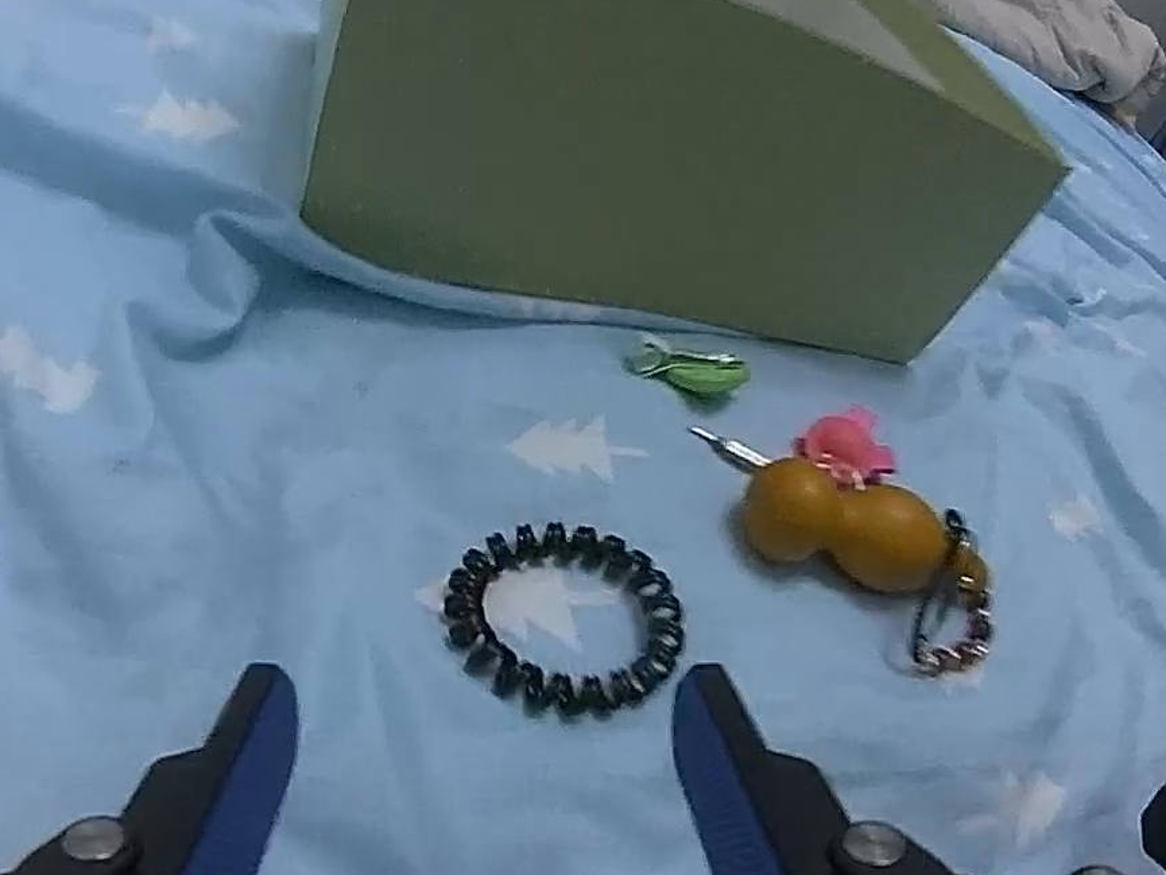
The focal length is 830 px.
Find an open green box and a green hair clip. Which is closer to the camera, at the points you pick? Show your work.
Open green box: pixel (628, 150), depth ≈ 21.1 cm
Green hair clip: pixel (689, 368), depth ≈ 23.9 cm
Compare the depths: 21.1 < 23.9
Closer: open green box
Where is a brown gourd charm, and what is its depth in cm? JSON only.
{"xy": [831, 523], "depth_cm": 20.3}
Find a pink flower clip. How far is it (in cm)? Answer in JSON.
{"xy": [847, 446], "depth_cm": 23.8}
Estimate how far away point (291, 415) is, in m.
0.204
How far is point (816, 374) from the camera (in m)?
0.273
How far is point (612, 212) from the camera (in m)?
0.227
